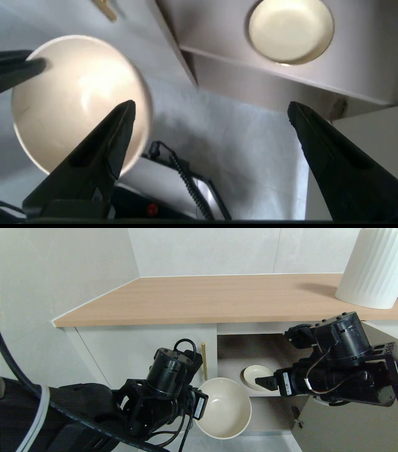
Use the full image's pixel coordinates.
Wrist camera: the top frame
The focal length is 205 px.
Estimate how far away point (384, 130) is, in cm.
31.7
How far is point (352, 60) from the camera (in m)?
0.349
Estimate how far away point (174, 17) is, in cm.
41.1
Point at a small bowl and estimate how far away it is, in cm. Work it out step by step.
Location: (291, 30)
Endpoints: (248, 32), (333, 32)
Span in pixels = 333 - 248 = 85 px
Real span ≈ 14.9 cm
Depth = focal length × real span / span in pixels = 205 × 14.9 / 85 = 35.9 cm
